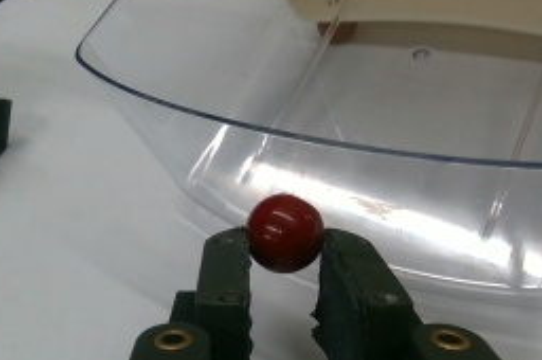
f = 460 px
the small red ball seen at (282, 234) camera distance (inches):
4
